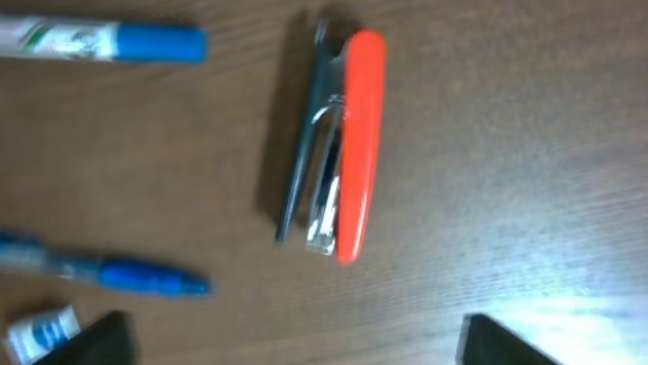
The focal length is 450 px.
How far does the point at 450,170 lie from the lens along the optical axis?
22.1cm

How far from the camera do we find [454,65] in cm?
21.0

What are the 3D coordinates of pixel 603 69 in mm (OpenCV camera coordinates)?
(130, -53, 213)

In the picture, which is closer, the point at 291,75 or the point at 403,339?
the point at 291,75

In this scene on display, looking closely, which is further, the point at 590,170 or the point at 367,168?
the point at 590,170

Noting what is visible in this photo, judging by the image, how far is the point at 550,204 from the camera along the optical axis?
22.6 cm

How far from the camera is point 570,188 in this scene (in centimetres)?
22.5

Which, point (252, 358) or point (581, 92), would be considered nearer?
point (581, 92)

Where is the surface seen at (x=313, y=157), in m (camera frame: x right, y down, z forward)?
(-0.005, -0.012, 0.213)

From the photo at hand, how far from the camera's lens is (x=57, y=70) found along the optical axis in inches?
8.07

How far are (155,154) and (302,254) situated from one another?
8.8 cm

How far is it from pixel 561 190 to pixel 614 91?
0.05 meters

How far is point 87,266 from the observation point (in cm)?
22.2

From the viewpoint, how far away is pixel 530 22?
0.21 metres

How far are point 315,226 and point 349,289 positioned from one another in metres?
0.04

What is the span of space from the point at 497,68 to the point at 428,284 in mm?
111

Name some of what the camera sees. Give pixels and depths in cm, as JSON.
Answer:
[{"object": "orange stapler", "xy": [337, 148], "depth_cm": 20.3}]

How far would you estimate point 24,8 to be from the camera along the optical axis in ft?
0.65
